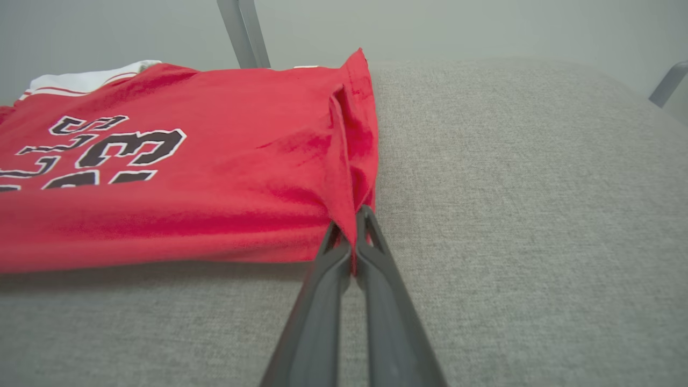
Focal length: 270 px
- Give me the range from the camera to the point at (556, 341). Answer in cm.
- Approx. 10.4 cm
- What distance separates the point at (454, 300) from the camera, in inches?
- Approx. 4.6 in
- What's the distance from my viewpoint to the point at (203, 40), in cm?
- Approx. 57.4 cm
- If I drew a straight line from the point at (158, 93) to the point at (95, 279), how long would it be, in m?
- Approx. 0.199 m
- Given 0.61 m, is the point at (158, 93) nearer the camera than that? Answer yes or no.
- Yes
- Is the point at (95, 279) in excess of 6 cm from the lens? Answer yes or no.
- Yes
